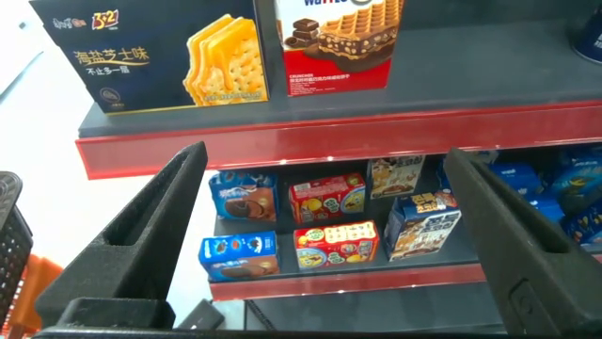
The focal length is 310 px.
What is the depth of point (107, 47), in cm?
24.5
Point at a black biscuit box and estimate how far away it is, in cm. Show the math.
Location: (155, 56)
Edge pixels: (67, 56), (261, 56)
Span in pixels = 261 - 67 = 194 px
Real span ≈ 15.7 cm
Depth = focal length · real span / span in pixels = 310 · 15.7 / 194 = 25.1 cm
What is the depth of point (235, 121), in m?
0.281
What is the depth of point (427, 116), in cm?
28.1
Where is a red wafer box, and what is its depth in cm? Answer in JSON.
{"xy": [339, 42], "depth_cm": 25.8}
